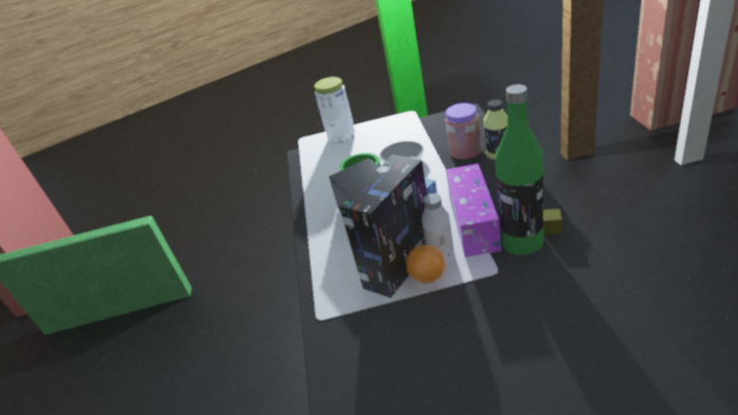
1. depth from camera for the box at (473, 211)
0.95 meters.
2. The jar at (334, 110): how much farther than the spot at (409, 229)?
0.43 meters.
3. Tell me the distance between the camera and the cube at (552, 221).
0.96 meters.
4. How far from the camera would you say the spot at (725, 365) is?
1.51 meters.
5. Which lies at the greater depth: the spot at (521, 245) or the spot at (250, 187)?
The spot at (250, 187).
6. Which is closer to where the photo was taken from, the spot at (359, 167) or the spot at (101, 283)?
The spot at (359, 167).
7. Distance between the jar at (334, 110) and the spot at (359, 167) please
0.29 meters.
8. How far does the spot at (59, 317) lie from the point of view of this shot?
2.21 meters.
